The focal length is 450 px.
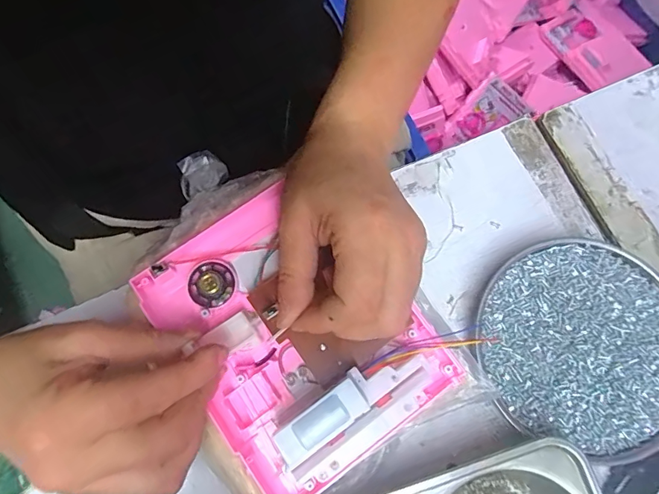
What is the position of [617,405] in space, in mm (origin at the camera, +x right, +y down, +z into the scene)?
(179, 99, 278)

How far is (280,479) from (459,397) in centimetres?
11.4

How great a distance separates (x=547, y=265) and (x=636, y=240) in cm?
7.4

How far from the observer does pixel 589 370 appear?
28.7 centimetres

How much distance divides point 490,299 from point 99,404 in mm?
236

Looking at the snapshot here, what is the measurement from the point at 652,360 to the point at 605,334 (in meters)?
0.030

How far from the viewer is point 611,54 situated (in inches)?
39.93

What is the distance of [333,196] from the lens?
0.216m

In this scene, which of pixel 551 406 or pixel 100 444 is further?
pixel 551 406

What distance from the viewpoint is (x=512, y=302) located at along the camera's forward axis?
0.980ft

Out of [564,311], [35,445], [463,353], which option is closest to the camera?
[35,445]

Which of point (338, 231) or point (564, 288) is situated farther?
point (564, 288)

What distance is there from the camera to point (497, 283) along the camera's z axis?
30.1 centimetres

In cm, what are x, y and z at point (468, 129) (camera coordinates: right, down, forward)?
(27.4, -23.2, 88.3)

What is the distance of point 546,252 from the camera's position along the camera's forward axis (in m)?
0.300

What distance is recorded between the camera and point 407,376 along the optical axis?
25.0 cm

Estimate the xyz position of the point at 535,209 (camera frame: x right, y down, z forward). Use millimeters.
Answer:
(151, -28, 328)

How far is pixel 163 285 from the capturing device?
280 millimetres

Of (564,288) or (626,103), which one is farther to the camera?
(626,103)

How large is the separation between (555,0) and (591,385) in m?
1.104

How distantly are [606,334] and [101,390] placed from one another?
0.298m

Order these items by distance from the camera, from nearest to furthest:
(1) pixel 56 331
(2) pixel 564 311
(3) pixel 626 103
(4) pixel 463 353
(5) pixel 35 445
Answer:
(5) pixel 35 445 → (1) pixel 56 331 → (4) pixel 463 353 → (2) pixel 564 311 → (3) pixel 626 103

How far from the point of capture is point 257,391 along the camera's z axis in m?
0.266
